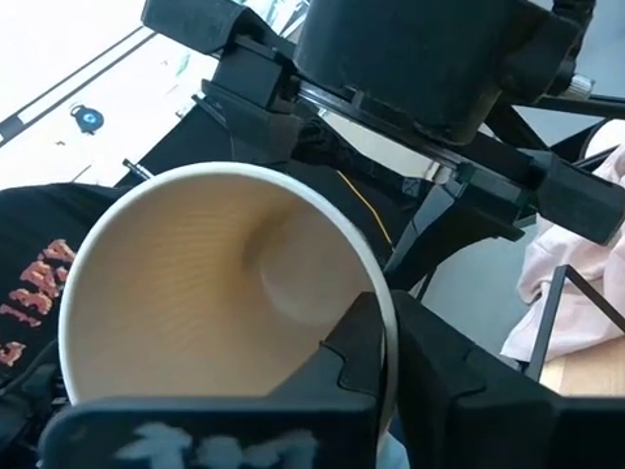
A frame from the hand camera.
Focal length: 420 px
**Where along the depth axis is the surface at (104, 54), counting from the camera?**
Approximately 271.3 cm

**From this vantage point, how far off is the surface at (565, 298)?**
Approximately 52.3 cm

**The surface at (526, 167) — depth?**
Approximately 15.6 cm

**Can you tell how far the surface at (401, 59) is from the camera?**
Approximately 9.4 cm

